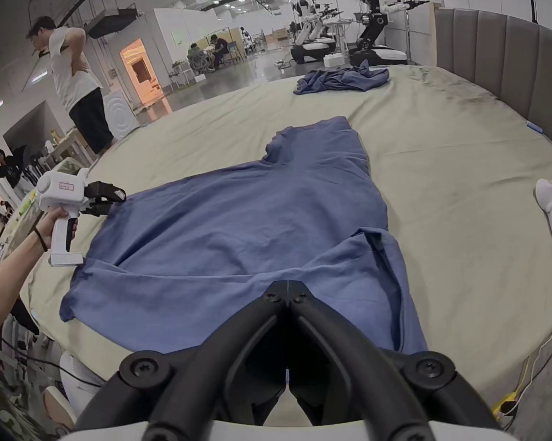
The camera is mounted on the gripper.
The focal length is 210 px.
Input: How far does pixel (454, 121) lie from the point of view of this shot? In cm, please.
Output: I'd estimate 33.7 centimeters.
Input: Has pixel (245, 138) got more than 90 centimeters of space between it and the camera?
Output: no
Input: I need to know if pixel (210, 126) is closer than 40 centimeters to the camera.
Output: no
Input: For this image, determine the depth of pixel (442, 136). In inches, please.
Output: It's about 12.5 inches away.
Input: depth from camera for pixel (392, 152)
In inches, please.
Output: I'd say 12.7 inches.
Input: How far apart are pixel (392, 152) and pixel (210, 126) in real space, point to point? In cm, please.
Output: Just about 55.3 centimeters.
